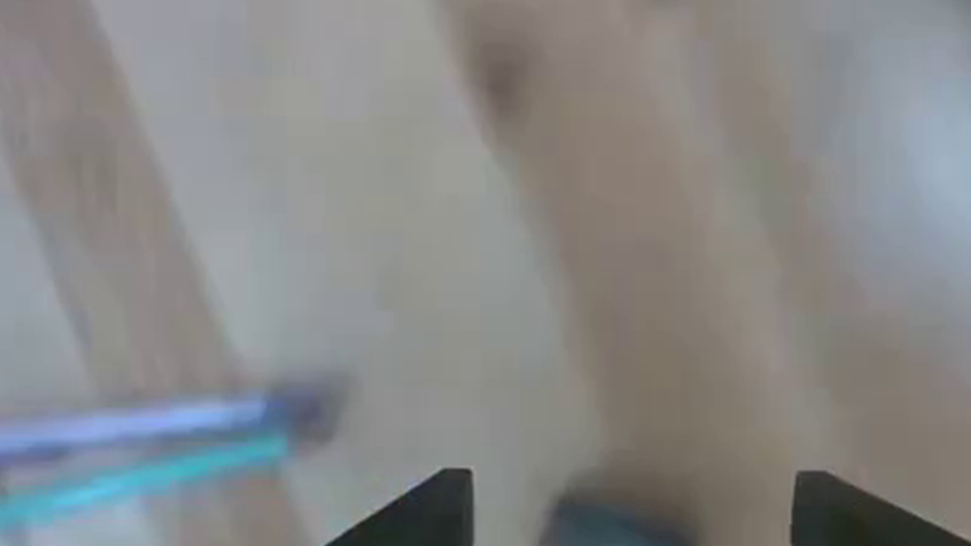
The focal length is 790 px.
How far forward along the tool axis does the black binder clip at x=617, y=539 sit relative to the gripper's fingertips?
A) 6.3 cm B) 10.6 cm C) 17.9 cm
=> A
